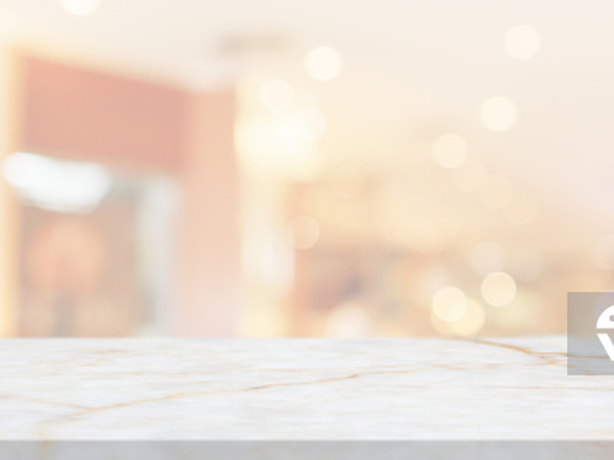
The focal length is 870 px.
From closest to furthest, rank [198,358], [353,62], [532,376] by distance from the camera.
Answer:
[532,376]
[198,358]
[353,62]

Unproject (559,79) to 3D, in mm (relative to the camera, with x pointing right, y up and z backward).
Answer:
(1451, 866, -4985)

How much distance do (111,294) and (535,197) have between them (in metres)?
5.28

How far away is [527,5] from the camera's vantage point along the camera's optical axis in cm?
374

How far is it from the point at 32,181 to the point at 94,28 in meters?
0.92

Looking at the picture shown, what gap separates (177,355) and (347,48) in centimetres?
394

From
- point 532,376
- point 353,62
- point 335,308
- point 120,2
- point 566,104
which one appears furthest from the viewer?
point 335,308

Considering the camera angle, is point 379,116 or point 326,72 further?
point 379,116

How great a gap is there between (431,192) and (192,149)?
4.60 meters

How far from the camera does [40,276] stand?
478 cm

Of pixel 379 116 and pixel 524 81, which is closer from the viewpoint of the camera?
pixel 524 81

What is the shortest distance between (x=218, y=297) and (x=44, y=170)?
3.96ft

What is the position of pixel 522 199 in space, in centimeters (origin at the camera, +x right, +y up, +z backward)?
(228, 32, -919)

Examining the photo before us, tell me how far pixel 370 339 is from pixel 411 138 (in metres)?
5.99

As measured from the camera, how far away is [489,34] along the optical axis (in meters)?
4.17

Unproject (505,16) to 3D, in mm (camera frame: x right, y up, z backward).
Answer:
(888, 957, -3894)

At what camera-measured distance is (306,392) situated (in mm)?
503

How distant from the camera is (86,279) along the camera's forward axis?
506 cm

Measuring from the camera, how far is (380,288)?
33.7ft

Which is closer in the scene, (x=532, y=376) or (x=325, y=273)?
(x=532, y=376)

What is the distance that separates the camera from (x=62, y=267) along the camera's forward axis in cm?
489

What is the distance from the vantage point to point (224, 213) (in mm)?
5179

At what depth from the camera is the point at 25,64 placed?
4.64 meters
